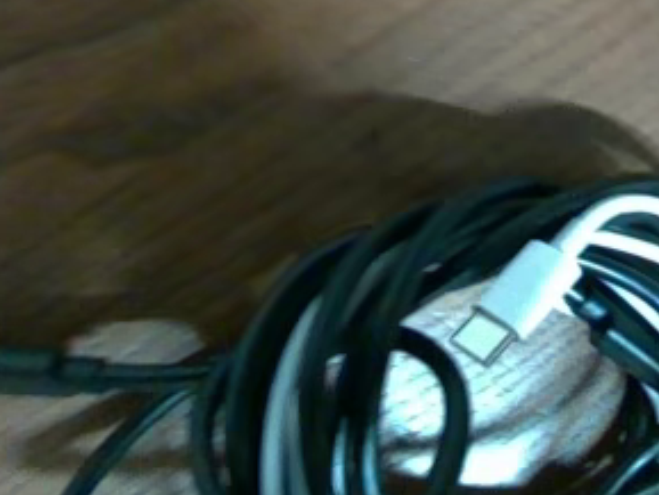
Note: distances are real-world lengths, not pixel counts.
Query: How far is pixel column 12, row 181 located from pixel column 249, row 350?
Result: 2.1 in
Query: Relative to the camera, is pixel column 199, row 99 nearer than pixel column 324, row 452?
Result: No.
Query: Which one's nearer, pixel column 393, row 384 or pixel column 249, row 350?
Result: Pretty sure it's pixel column 249, row 350.
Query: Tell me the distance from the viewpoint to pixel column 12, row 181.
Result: Approximately 5.5 in.
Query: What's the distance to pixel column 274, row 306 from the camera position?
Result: Pixel column 274, row 306 sits about 5.0 in away.
